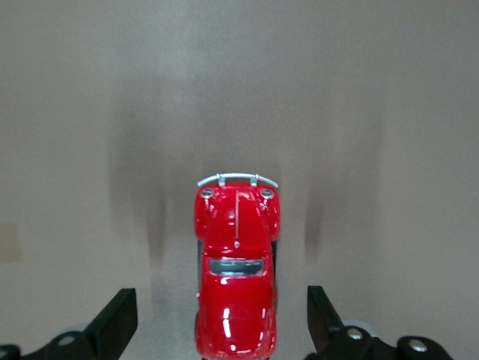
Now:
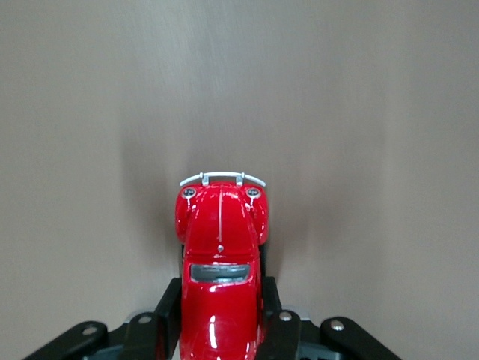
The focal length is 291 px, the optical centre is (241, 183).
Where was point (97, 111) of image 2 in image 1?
[134, 207]
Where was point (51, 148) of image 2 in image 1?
[92, 240]
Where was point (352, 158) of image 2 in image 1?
[366, 242]
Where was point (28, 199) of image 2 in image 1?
[72, 286]
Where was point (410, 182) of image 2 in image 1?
[420, 262]
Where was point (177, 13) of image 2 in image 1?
[206, 118]
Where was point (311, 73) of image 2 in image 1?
[329, 169]
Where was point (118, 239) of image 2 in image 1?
[154, 319]
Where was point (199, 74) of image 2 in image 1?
[226, 172]
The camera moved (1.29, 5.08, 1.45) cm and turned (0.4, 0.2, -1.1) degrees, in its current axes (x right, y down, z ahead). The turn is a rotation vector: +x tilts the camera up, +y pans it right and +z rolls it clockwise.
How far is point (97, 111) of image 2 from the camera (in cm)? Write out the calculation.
Same point in image 1: (134, 207)
Lens distortion: small
Corrected for the turn = (134, 207) rotated by (-0.4, -0.2, 1.1) degrees = (132, 207)
Shift in y = 207 - 111 = 96 px
Pixels from centre = 207 - 183 = 24 px
Depth = (focal length · move down - pixels from centre · move ahead) / shift = (291 · 5.08 - 24 · 1.45) / 96 = (1478.28 - 34.8) / 96 = 1443.48 / 96 = 15.0 cm
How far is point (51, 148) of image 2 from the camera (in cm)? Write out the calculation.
Same point in image 1: (92, 240)
Lens distortion: small
Corrected for the turn = (92, 240) rotated by (-0.4, -0.2, 1.1) degrees = (89, 239)
Shift in y = 239 - 148 = 91 px
Pixels from centre = 239 - 183 = 56 px
Depth = (focal length · move down - pixels from centre · move ahead) / shift = (291 · 5.08 - 56 · 1.45) / 91 = (1478.28 - 81.2) / 91 = 1397.08 / 91 = 15.4 cm
